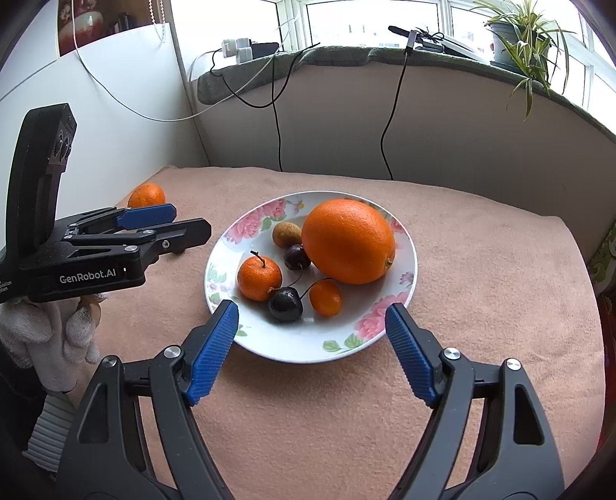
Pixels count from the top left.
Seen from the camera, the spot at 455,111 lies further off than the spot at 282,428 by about 18.5 centimetres.
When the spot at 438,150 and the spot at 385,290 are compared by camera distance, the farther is the spot at 438,150.
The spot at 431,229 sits 23.5 centimetres from the camera.
